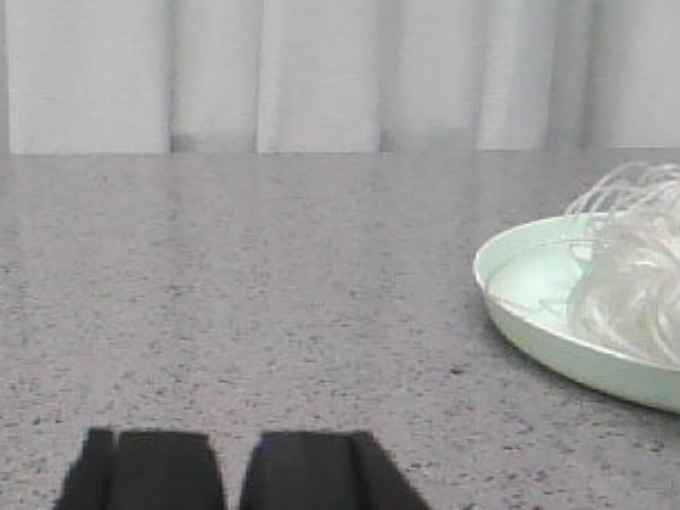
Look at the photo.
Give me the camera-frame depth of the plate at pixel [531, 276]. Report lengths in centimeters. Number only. 47.4
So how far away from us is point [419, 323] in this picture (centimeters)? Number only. 44.6
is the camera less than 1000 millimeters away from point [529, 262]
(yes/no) Yes.
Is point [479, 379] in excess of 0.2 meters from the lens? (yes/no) Yes.
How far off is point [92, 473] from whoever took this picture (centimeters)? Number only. 10.4
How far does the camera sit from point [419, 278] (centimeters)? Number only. 49.5
